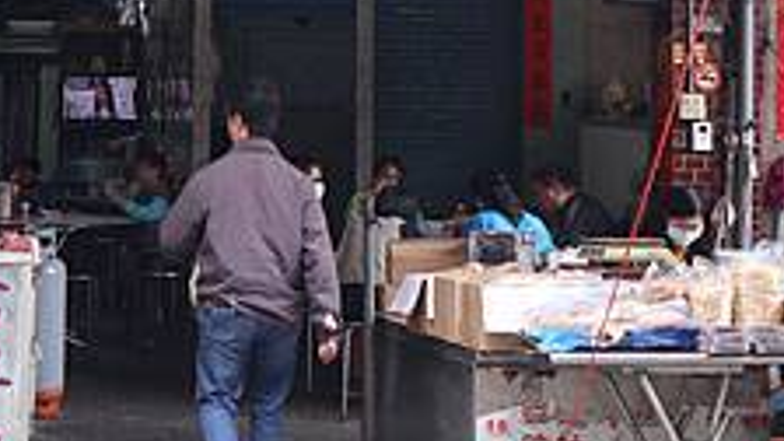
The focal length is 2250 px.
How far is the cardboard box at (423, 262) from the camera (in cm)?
1037.9
